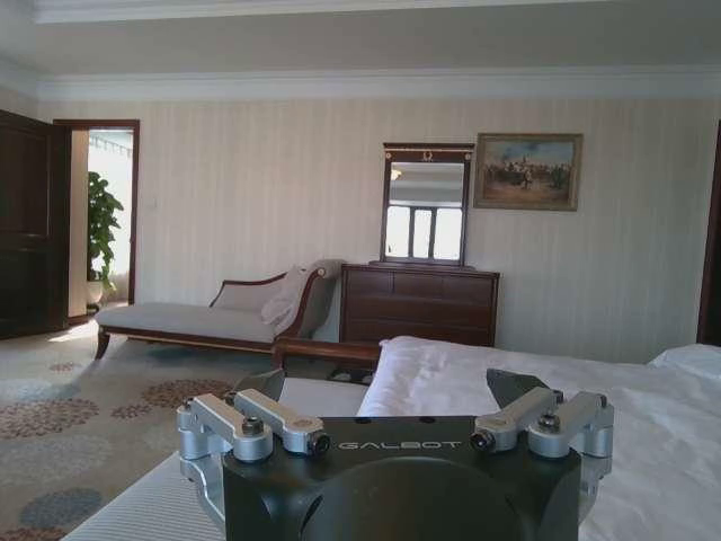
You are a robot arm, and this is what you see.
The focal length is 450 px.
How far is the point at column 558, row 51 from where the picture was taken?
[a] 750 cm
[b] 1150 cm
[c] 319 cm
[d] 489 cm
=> [c]
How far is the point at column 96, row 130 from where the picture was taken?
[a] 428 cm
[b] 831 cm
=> [a]
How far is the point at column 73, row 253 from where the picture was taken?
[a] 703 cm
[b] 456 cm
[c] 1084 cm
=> [b]
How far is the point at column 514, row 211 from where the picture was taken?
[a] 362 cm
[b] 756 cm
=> [a]
